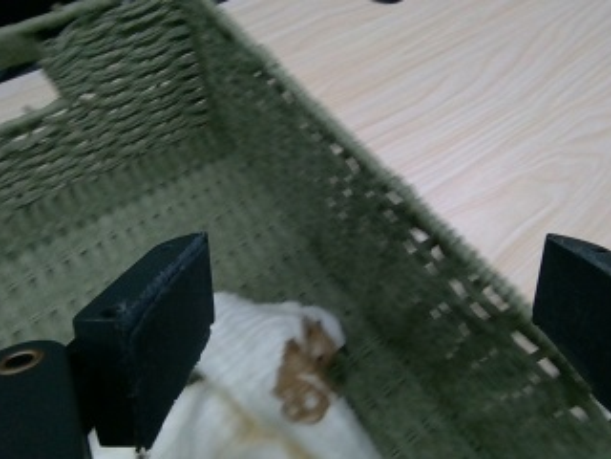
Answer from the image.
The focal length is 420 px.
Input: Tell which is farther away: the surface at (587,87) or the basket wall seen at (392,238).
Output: The surface at (587,87), by depth.
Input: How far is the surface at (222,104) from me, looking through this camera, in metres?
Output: 0.287 m, roughly.
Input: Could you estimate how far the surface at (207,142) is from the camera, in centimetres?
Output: I'd estimate 32.9 cm.
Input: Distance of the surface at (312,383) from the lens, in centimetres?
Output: Roughly 17.7 cm from the viewpoint.
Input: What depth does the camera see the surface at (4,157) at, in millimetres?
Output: About 272 mm.
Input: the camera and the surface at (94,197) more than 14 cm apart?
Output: Yes
